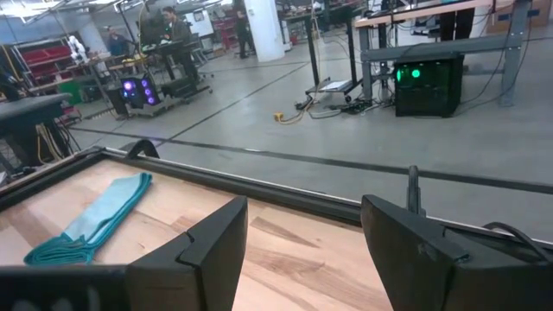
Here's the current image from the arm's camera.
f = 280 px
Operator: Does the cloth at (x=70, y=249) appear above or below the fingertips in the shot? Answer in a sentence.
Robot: The cloth at (x=70, y=249) appears below the fingertips in the shot.
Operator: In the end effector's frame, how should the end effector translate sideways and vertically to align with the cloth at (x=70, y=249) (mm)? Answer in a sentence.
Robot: Aligning the claw with the cloth at (x=70, y=249) in the gripper frame takes 296 mm to the left and 196 mm down.
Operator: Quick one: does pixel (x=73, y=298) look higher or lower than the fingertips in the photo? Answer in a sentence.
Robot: Pixel (x=73, y=298) is lower in the photo.
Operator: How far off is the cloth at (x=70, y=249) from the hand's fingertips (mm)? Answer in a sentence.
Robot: Measured at the fingertips, my distance to the cloth at (x=70, y=249) is 416 mm.
